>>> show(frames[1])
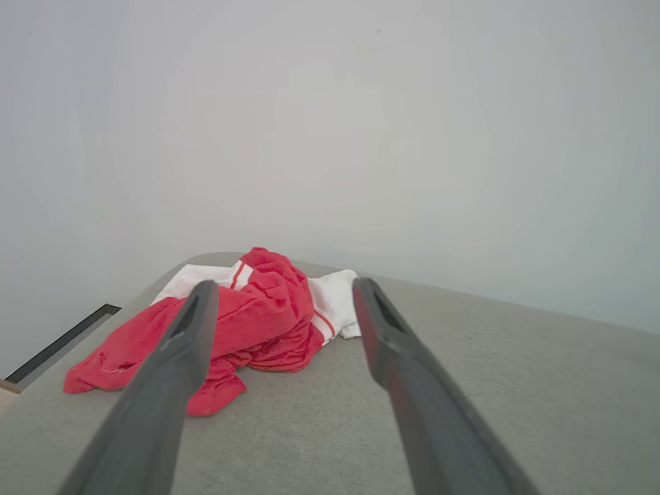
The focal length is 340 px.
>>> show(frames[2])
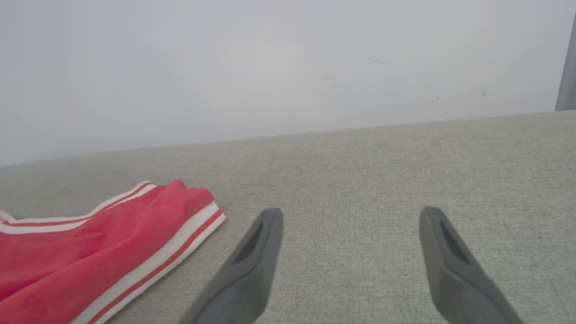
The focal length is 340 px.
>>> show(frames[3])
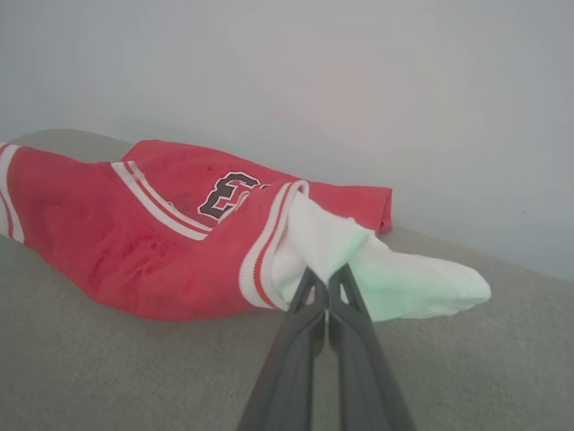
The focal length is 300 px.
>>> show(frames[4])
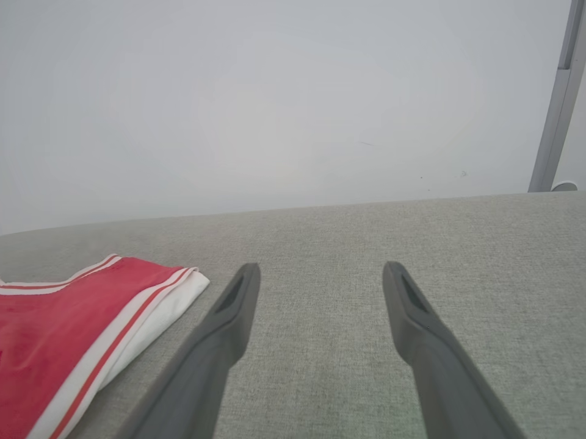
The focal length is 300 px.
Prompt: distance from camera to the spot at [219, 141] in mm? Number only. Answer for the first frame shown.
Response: 596

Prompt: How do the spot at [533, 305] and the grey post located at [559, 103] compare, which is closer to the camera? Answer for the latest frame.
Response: spot at [533, 305]

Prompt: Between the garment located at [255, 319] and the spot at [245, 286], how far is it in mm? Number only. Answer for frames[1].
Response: 40

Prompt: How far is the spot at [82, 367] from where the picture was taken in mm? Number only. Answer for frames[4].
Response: 174

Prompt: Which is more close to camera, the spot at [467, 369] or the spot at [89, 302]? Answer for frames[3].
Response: spot at [467, 369]

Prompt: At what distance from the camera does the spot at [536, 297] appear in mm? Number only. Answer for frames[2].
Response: 141

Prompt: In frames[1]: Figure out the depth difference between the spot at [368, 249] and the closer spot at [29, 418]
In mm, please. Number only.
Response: 404

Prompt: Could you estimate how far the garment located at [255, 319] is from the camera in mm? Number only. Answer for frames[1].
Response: 255

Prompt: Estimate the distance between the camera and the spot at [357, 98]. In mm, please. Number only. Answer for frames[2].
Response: 476

